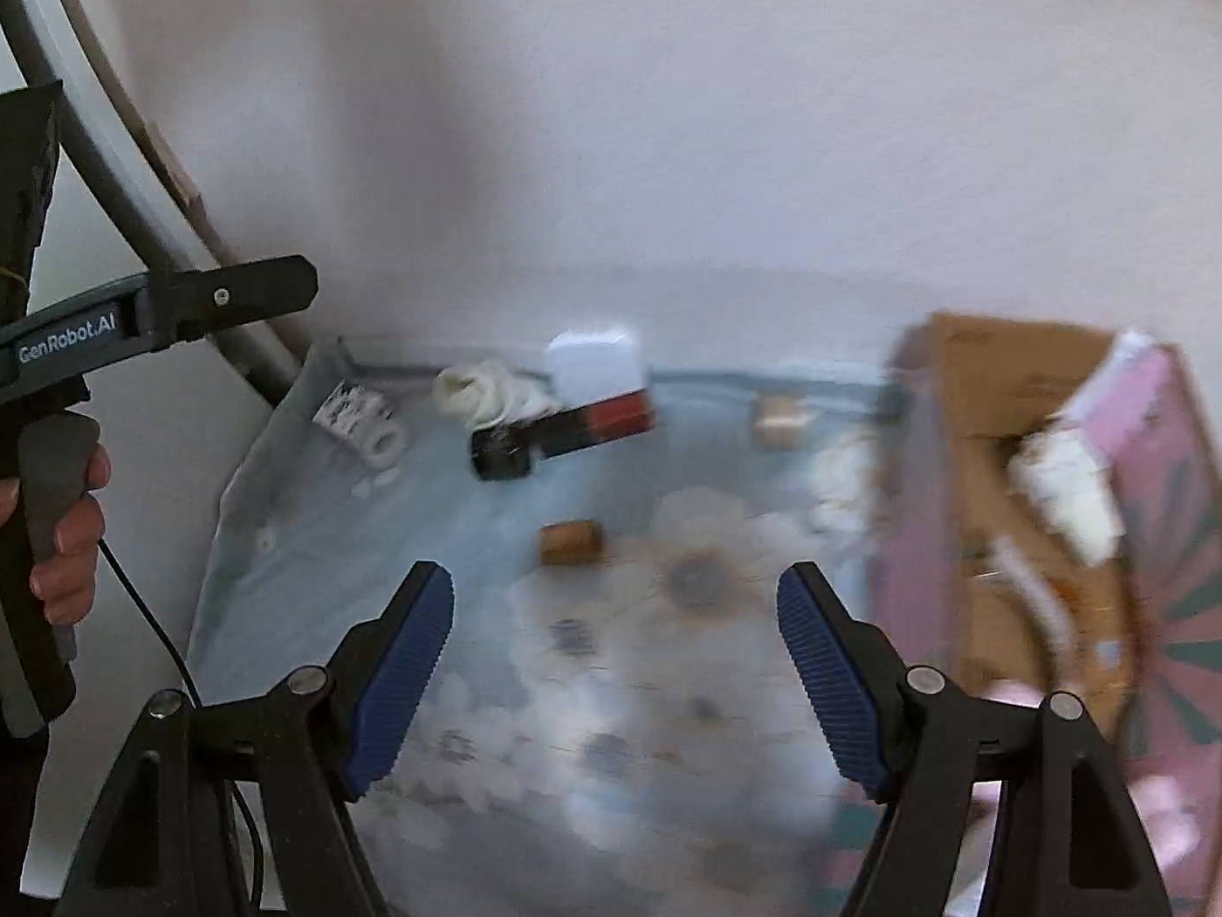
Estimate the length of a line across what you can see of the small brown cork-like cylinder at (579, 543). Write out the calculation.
Actual size ~ 3.7 cm
Opposite edges: (538, 543), (605, 543)
Size in pixels = 605 - 538 = 67 px
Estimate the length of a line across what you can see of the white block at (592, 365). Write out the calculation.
Actual size ~ 6.4 cm
Opposite edges: (548, 374), (643, 355)
Size in pixels = sqrt((643 - 548)**2 + (374 - 355)**2) = 97 px
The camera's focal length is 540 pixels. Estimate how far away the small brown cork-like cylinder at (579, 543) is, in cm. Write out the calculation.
Depth = focal length * actual size / size in pixels = 540 * 3.7 / 67 = 29.8 cm
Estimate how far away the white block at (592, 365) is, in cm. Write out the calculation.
Depth = focal length * actual size / size in pixels = 540 * 6.4 / 97 = 35.6 cm
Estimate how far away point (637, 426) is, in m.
0.327
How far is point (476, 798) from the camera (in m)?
0.228
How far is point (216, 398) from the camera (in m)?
0.372
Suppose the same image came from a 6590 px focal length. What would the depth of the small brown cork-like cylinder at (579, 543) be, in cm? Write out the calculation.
Depth = focal length * actual size / size in pixels = 6590 * 3.7 / 67 = 363.9 cm
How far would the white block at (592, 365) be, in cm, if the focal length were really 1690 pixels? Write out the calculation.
Depth = focal length * actual size / size in pixels = 1690 * 6.4 / 97 = 111.5 cm
